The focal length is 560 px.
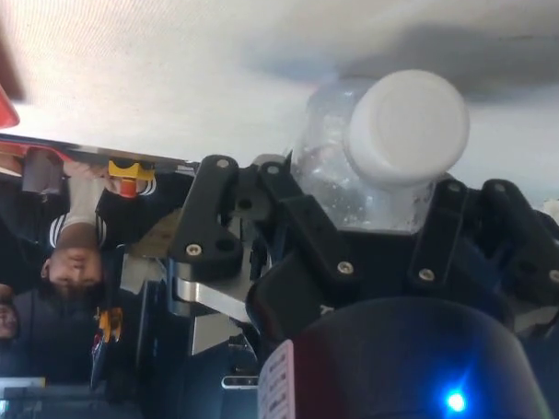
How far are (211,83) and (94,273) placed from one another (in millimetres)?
1715

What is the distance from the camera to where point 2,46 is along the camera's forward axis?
0.24 meters

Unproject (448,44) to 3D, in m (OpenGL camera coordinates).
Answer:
(0.054, 0.053, -0.181)

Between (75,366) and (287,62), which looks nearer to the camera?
(287,62)

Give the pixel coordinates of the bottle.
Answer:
(337,169)

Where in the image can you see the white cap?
[408, 126]

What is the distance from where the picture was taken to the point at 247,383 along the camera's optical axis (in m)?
1.11

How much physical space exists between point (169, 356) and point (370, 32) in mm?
3877

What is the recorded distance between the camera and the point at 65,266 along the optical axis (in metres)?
1.83

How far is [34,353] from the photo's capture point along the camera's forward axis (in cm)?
418.3

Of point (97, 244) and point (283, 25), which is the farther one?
point (97, 244)

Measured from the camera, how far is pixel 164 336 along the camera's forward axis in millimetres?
4012

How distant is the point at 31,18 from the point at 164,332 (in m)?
4.01

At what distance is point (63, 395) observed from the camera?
4.33 m

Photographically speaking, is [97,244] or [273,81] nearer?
[273,81]

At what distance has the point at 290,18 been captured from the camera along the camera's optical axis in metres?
0.17

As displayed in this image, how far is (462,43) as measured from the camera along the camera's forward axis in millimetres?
179

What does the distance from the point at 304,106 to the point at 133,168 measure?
1048 millimetres

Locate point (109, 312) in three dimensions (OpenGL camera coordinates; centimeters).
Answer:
(-94.4, -57.2, -311.0)
